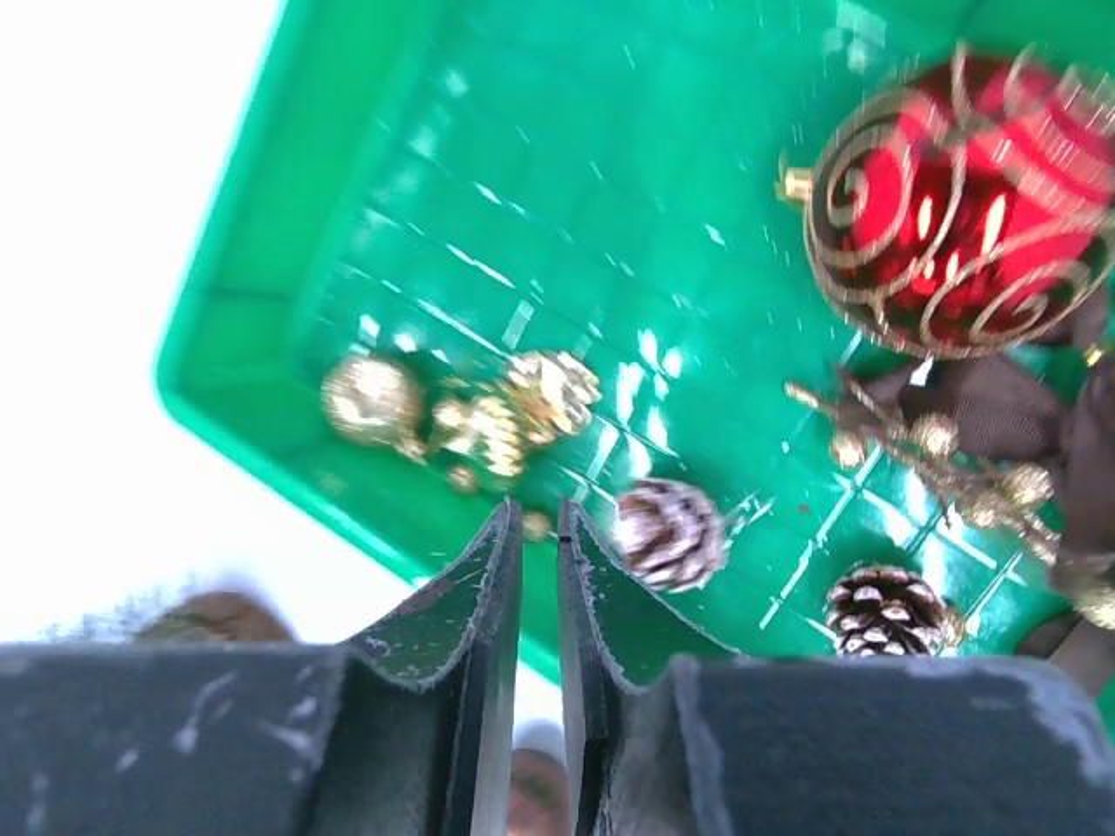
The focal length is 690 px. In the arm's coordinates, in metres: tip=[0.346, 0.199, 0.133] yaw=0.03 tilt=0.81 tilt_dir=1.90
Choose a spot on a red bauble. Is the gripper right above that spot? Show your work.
Red bauble: pixel (955, 183)
Going straight down, the gripper lands at: (632, 446)
Gap right in the image ~ 0.087 m
Gap up in the image ~ 0.075 m
Image right, in the arm's axes = (cos(yaw), sin(yaw)) = (cos(0.03), sin(0.03)) = (1.000, 0.030)
Image up, in the arm's axes = (-sin(yaw), cos(yaw)) = (-0.030, 1.000)
Move = gap right * image right + gap up * image up = 0.087 * (1.000, 0.030) + 0.075 * (-0.030, 1.000) = (0.085, 0.078) m
New position = tip + move = (0.346, 0.199) + (0.085, 0.078) = (0.431, 0.277) m
Length of the move = sqrt(0.085**2 + 0.078**2) = 0.115 m
Lined up (within 0.02 m)? 0.115 >= 0.02, so no
